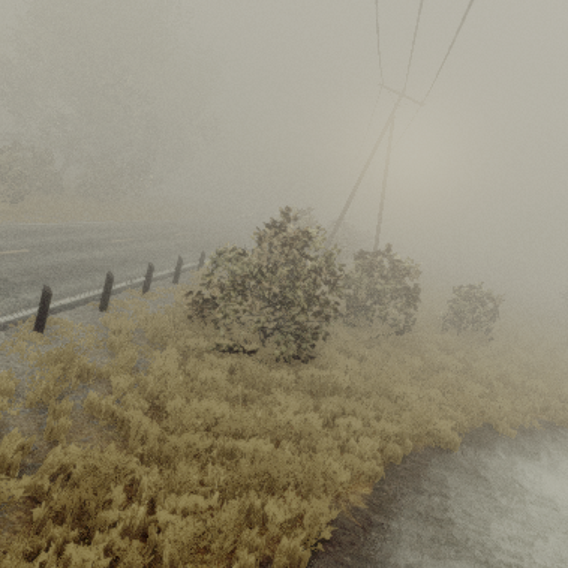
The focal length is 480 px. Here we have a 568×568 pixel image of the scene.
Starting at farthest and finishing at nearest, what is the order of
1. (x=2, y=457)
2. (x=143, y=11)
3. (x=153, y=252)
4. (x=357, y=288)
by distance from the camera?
(x=143, y=11) > (x=153, y=252) > (x=357, y=288) > (x=2, y=457)

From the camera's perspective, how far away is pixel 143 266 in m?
19.2

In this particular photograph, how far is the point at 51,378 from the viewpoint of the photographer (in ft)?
27.3

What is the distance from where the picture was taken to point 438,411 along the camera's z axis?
11408mm

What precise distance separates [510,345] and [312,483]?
1537 centimetres

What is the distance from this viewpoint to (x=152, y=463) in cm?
767

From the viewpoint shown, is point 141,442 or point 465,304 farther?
point 465,304

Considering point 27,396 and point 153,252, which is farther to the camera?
point 153,252

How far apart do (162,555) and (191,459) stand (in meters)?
1.68

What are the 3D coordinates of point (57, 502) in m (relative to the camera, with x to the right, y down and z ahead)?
(-2.36, 2.30, 5.77)

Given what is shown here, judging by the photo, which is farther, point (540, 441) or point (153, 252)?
point (153, 252)

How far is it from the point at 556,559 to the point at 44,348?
10040mm

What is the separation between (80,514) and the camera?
19.6 feet

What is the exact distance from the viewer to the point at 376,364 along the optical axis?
45.0 ft

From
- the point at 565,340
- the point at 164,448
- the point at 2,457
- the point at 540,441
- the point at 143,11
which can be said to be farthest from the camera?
the point at 143,11

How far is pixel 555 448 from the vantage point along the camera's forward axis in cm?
1177

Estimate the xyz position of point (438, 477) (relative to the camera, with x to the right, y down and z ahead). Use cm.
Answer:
(297, 362, 920)

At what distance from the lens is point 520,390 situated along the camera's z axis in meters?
14.1

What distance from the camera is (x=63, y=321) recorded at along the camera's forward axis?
38.6 ft

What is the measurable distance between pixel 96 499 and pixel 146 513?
847 mm

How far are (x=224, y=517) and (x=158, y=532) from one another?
3.01ft

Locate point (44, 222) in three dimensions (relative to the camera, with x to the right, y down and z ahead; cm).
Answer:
(-1113, -305, 2406)

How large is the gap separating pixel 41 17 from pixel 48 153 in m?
9.88
